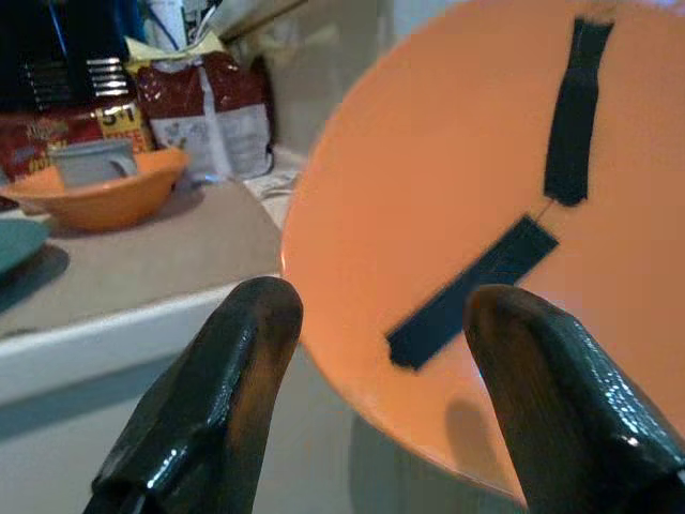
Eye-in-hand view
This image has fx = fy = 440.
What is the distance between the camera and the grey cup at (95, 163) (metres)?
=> 0.448 metres
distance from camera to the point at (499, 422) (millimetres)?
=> 90 millimetres
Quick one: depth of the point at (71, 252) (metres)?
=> 0.408 metres
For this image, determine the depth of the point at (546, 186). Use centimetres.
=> 17.2 centimetres
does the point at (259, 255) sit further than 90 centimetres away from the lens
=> No
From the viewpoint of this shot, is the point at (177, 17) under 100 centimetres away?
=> Yes
